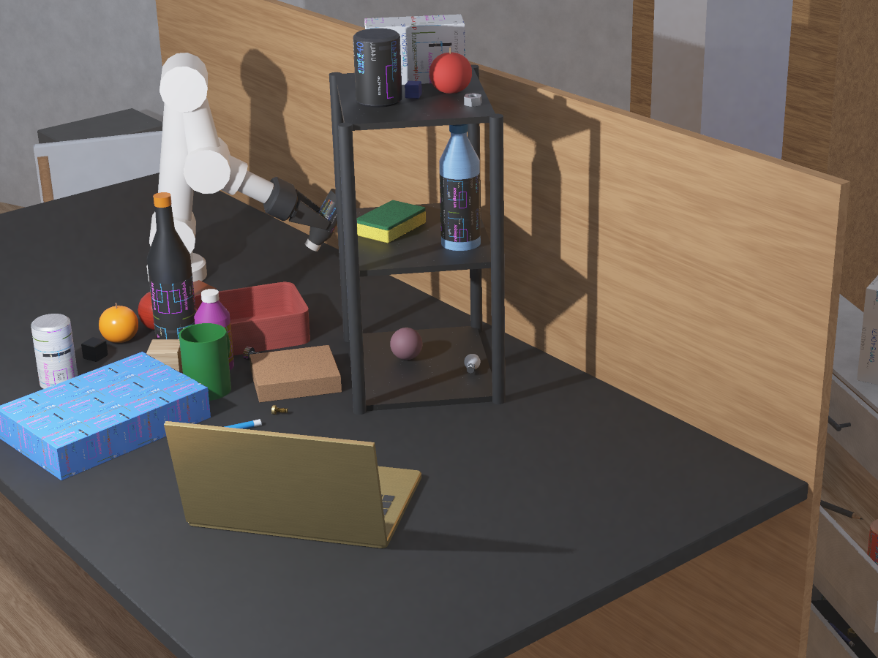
front-most of the surface at (x=837, y=15), the nut at (x=473, y=99):
The nut at (x=473, y=99).
distance camera to the mug at (x=207, y=357):
8.7 ft.
the cube at (x=413, y=89) depth value:
8.3 ft.
more distant of the surface at (x=335, y=71) / the surface at (x=623, y=170):
The surface at (x=335, y=71).
the surface at (x=449, y=337) or the surface at (x=805, y=580) in front:
The surface at (x=805, y=580).
sensor-to-surface at (x=403, y=266) distance:
8.3 ft.
the surface at (x=568, y=597) depth from viewpoint:
7.0 ft.
